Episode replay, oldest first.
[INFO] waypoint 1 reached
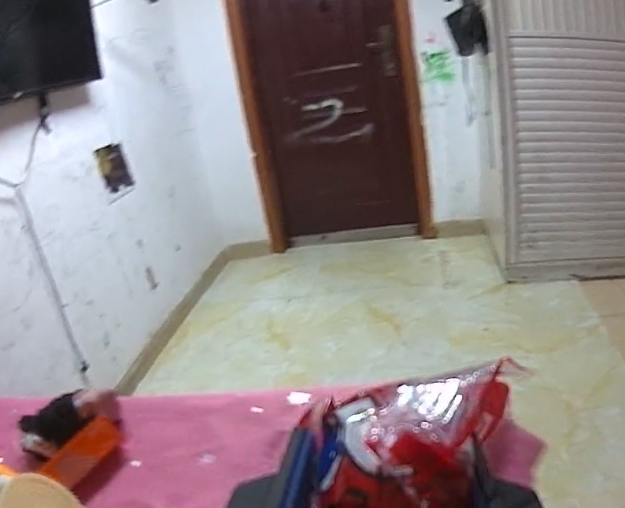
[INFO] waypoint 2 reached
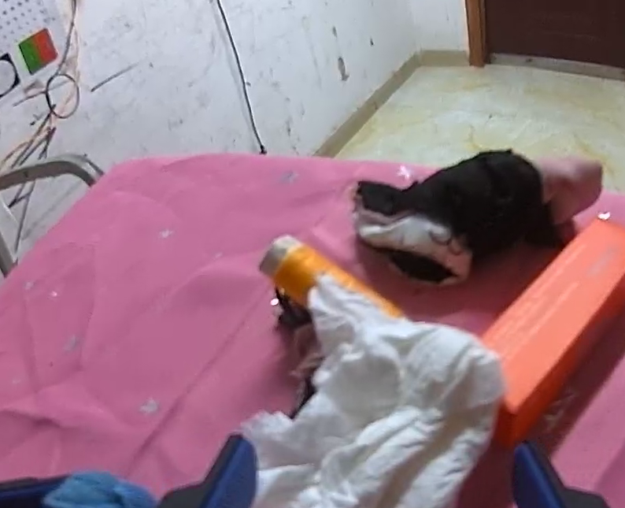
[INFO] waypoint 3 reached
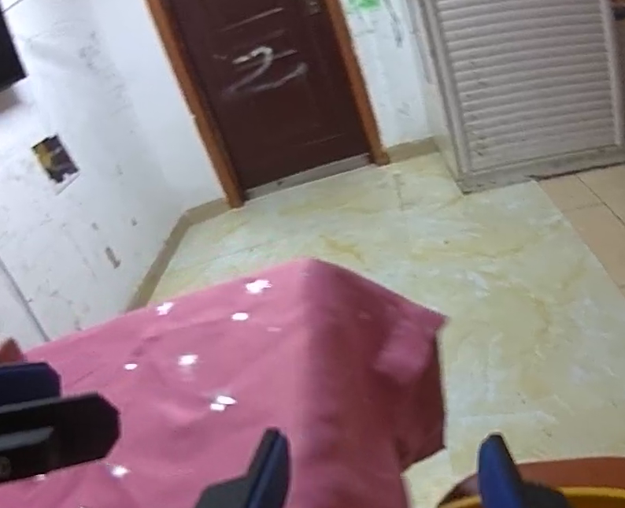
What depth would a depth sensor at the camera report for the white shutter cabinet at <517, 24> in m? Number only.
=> 1.59
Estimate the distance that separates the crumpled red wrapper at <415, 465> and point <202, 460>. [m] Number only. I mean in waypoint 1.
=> 0.24
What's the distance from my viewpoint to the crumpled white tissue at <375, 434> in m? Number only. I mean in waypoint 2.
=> 0.11
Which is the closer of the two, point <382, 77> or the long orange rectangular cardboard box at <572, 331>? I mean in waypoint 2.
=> long orange rectangular cardboard box at <572, 331>
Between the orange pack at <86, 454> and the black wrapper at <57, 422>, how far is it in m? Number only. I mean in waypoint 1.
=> 0.04
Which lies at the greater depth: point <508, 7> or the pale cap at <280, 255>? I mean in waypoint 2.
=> point <508, 7>
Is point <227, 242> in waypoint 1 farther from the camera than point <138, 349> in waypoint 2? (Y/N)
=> Y
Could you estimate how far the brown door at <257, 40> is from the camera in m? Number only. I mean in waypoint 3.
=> 2.33
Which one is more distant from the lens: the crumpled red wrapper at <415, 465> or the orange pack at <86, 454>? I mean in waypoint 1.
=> orange pack
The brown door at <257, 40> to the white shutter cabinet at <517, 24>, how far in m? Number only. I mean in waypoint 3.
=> 1.29
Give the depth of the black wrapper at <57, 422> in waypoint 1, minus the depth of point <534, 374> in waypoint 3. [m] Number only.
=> -0.76
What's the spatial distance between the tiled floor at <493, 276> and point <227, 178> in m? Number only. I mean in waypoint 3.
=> 1.66
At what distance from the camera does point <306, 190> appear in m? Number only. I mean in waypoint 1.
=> 2.65
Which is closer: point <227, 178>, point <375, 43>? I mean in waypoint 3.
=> point <375, 43>
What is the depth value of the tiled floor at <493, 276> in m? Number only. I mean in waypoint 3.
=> 1.45
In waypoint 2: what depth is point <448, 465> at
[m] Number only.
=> 0.10
